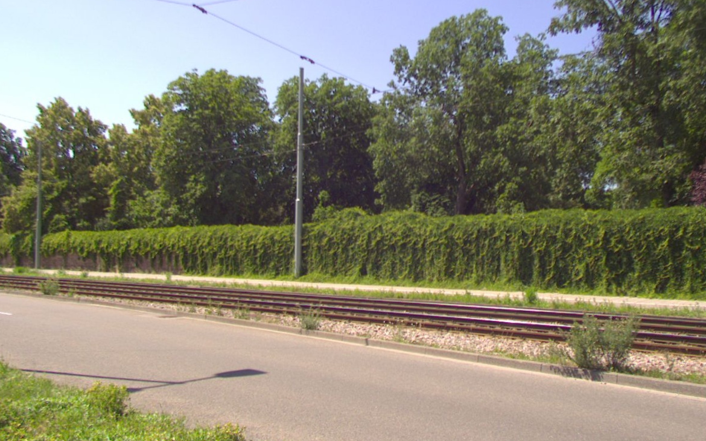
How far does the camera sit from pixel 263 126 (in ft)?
142

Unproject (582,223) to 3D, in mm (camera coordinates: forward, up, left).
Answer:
(21084, -101, -8131)

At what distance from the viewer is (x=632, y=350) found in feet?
24.0

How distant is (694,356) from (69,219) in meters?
53.1

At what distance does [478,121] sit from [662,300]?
51.8 feet

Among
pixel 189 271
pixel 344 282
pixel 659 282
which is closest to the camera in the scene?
pixel 659 282

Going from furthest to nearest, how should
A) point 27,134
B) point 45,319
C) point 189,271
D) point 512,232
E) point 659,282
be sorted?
point 27,134 → point 189,271 → point 512,232 → point 659,282 → point 45,319

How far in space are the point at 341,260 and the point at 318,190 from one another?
13.7m

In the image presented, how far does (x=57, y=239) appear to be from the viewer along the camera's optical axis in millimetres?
49451

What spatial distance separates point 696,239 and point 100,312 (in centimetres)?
1787

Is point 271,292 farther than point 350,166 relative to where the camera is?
No

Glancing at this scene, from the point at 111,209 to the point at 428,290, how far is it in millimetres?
32453

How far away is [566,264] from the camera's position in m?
21.4

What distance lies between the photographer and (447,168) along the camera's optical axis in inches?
1432

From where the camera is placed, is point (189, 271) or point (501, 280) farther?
point (189, 271)

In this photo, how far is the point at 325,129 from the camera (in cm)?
4252

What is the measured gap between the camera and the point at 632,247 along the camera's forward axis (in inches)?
784

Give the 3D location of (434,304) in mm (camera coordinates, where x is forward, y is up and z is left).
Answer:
(18640, -2562, -2535)

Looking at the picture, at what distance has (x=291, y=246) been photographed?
30.9m

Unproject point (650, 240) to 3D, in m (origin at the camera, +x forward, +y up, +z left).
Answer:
(19.53, -0.64, -9.81)

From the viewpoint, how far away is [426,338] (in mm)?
11056

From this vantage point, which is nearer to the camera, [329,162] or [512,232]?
[512,232]

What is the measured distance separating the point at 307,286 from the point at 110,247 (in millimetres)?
25166
